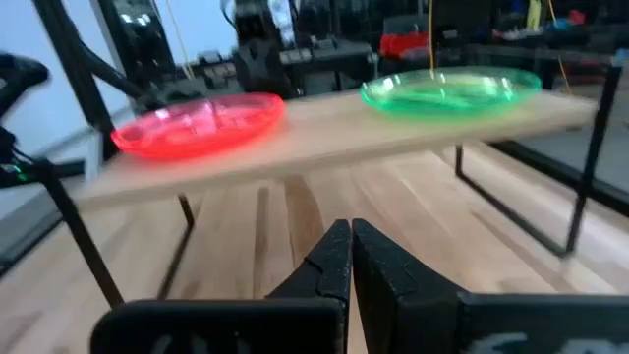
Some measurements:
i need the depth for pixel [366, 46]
1.028 metres.
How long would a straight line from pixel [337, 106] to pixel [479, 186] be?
0.237 metres.
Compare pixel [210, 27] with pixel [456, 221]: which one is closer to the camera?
Pixel [456, 221].
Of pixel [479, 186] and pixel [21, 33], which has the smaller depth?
Pixel [479, 186].
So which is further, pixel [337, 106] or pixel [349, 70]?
Pixel [349, 70].
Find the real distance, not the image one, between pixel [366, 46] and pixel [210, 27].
2.091 metres.
